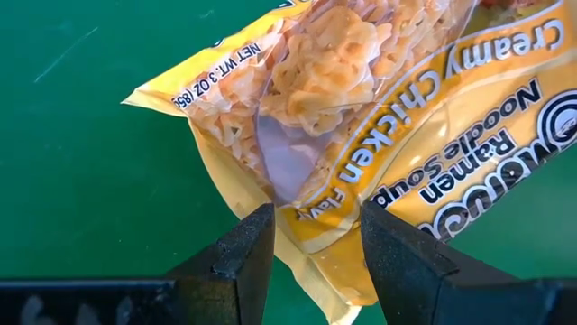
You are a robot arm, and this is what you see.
Estimate the left/right move needed to align the gripper with the yellow crinkly plastic noodle packet near 388,135. I need it in millimeters. The sideways correction needed to align the end effector with the yellow crinkly plastic noodle packet near 388,135 is 23 mm to the right.
In the image seen by the wrist camera, must the arm shift upward or downward to aim at the yellow crinkly plastic noodle packet near 388,135? Seen from the hand camera, aiming at the yellow crinkly plastic noodle packet near 388,135 calls for a shift up.
Tell me how far into the scene the yellow crinkly plastic noodle packet near 388,135 sits, measured from the camera. I need it in millimeters. Measured from the camera, the yellow crinkly plastic noodle packet near 388,135 is 98 mm away.
